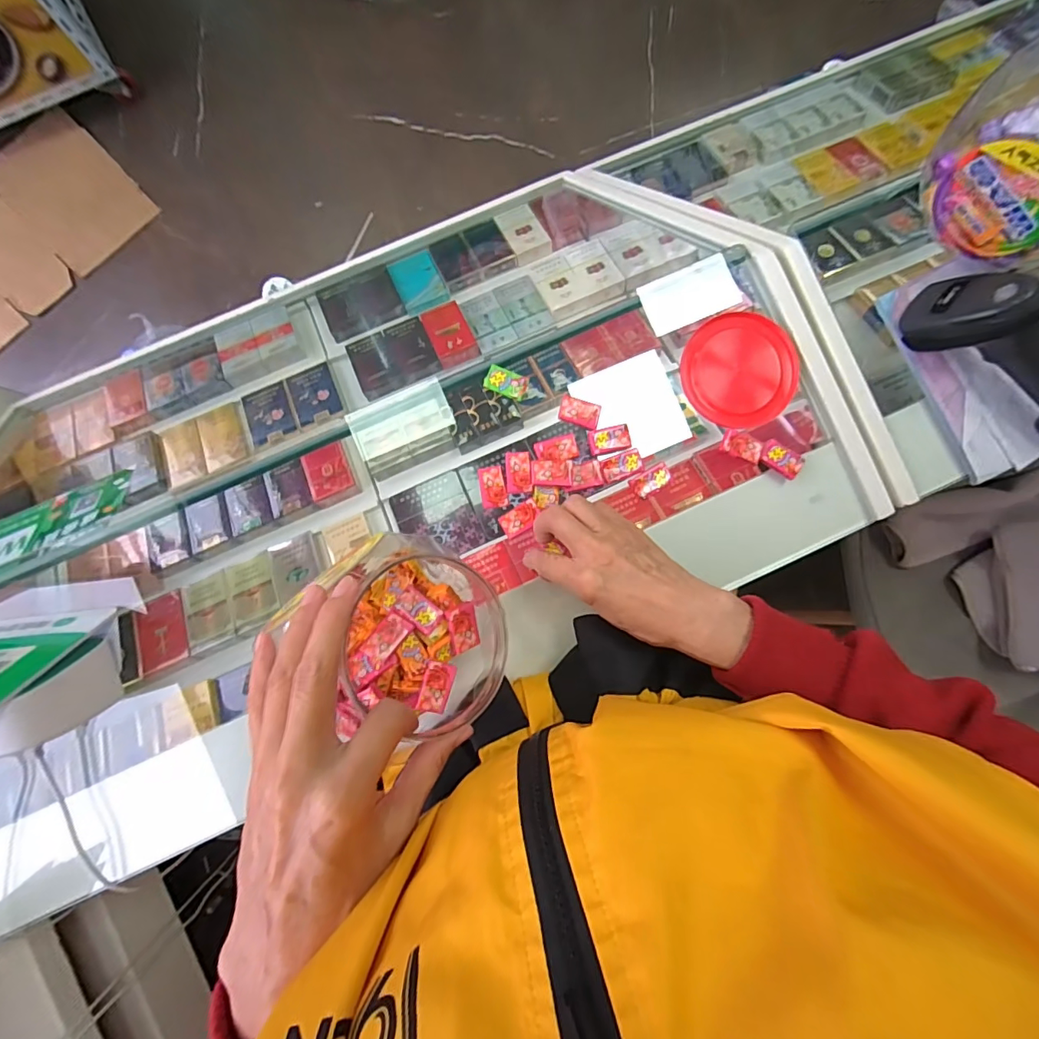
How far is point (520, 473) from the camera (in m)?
0.415
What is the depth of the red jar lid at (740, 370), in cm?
43.8
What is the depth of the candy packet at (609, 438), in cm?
42.3
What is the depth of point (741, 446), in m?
0.420
